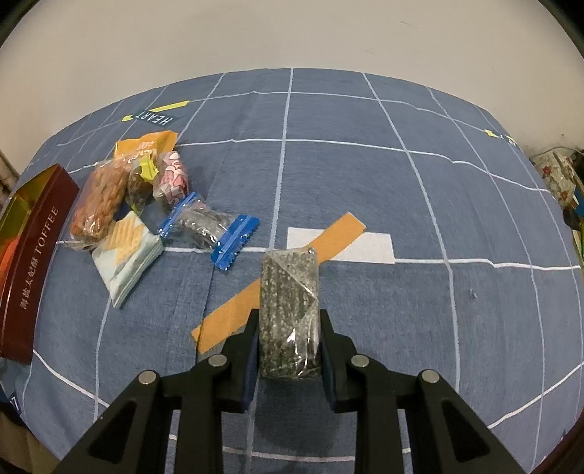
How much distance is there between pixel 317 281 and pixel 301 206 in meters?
0.08

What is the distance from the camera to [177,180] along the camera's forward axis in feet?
0.51

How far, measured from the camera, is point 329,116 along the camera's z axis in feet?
0.80

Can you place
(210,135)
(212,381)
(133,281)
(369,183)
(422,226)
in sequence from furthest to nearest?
(210,135), (369,183), (422,226), (133,281), (212,381)

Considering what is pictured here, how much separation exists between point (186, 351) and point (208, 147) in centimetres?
19.1

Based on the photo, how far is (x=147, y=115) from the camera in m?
0.29

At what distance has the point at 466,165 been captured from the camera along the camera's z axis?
206 millimetres

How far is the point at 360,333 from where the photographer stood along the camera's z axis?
123 mm

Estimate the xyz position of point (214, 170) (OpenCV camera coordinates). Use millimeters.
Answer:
(-69, -61, 198)

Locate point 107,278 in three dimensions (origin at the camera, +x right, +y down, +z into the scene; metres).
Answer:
(-0.130, 0.027, 0.127)

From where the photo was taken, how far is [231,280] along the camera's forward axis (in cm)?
14.2

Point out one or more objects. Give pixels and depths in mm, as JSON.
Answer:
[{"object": "grey speckled packet", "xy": [289, 308], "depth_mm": 98}]

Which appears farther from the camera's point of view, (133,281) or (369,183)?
(369,183)

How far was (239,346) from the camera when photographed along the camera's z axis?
0.08m

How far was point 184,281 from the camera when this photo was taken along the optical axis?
141mm

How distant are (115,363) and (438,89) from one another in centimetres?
60.4

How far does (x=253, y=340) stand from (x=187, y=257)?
0.294 ft

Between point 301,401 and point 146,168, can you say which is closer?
point 301,401
